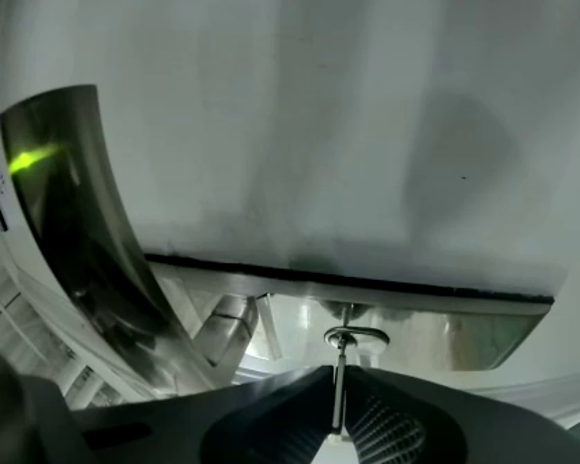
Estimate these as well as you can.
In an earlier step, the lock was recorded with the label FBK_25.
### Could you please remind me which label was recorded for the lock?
The lock was recorded with the label FBK_25.

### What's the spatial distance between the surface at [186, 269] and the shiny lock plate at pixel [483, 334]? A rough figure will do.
19cm

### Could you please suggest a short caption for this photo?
Gripper holding a key at a lock

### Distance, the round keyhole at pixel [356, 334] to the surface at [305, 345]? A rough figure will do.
4cm

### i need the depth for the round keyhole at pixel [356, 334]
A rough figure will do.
10cm

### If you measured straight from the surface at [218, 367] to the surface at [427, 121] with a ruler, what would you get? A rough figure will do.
16cm

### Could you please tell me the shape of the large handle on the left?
A curved, arc-like bar

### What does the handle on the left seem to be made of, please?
It seems to be made of shiny metal.

